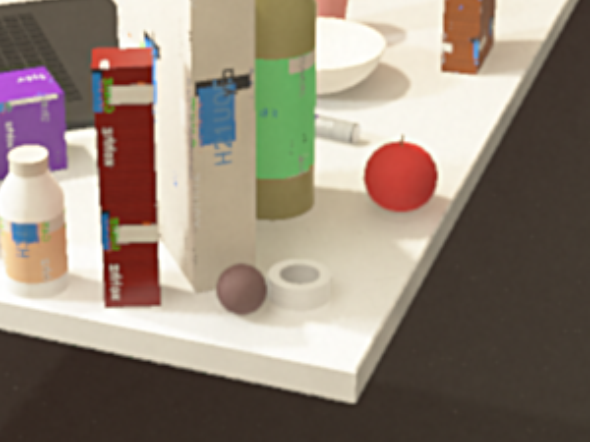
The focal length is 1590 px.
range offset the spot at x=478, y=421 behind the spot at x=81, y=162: 1.20 m
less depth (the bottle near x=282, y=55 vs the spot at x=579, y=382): the bottle near x=282, y=55
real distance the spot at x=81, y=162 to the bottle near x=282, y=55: 0.27 m
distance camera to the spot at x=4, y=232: 1.23 m
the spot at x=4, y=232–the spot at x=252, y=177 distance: 0.20 m
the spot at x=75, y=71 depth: 1.64 m
